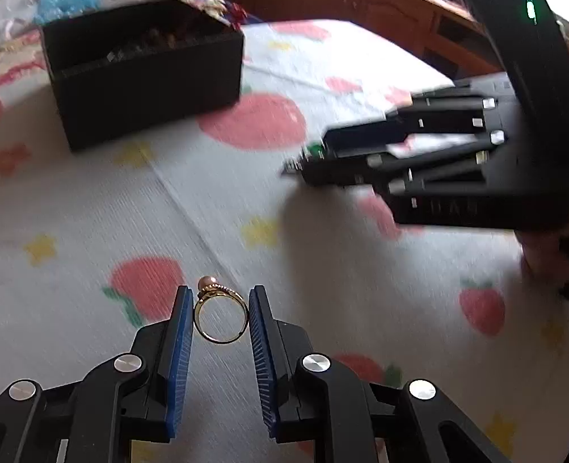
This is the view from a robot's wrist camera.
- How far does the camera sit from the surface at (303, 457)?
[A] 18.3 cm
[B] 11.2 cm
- B
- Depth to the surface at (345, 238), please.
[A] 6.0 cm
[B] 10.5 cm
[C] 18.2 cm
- C
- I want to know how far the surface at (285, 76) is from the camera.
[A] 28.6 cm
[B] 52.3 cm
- A
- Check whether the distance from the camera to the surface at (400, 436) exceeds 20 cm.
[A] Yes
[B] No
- B
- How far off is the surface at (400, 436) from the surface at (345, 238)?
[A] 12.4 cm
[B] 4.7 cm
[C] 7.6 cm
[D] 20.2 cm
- A
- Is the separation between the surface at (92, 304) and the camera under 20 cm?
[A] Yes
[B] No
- A
